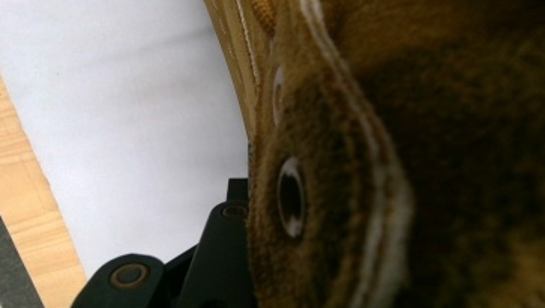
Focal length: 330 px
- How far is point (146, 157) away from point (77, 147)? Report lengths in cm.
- I get 3.7 cm.
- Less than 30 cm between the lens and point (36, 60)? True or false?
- true
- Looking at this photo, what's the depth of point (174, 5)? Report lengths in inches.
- The camera is 6.2 in from point (174, 5).
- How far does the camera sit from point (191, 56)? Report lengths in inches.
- Approximately 6.4 in.
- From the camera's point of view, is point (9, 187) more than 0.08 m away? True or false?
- true
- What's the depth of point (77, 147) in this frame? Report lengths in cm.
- 17.0 cm, roughly.
